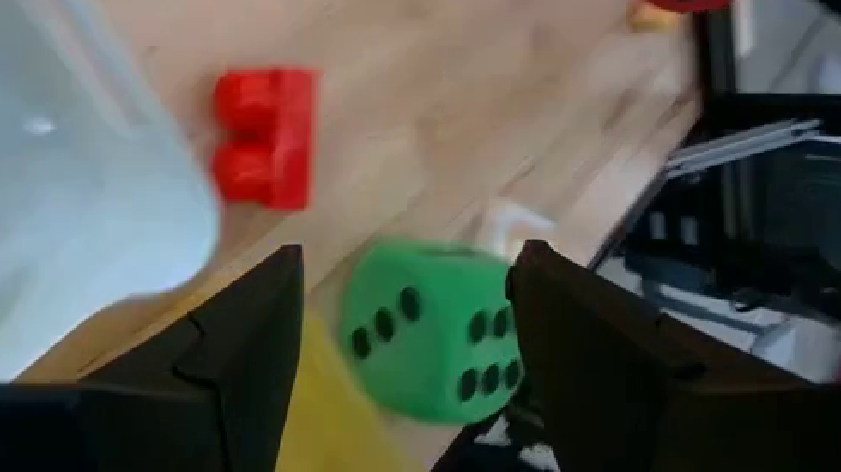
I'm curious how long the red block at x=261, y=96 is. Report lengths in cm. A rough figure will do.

Approx. 6 cm.

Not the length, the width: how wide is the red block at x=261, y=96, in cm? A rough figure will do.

Approx. 4 cm.

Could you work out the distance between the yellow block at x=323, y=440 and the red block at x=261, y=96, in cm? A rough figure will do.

Approx. 20 cm.

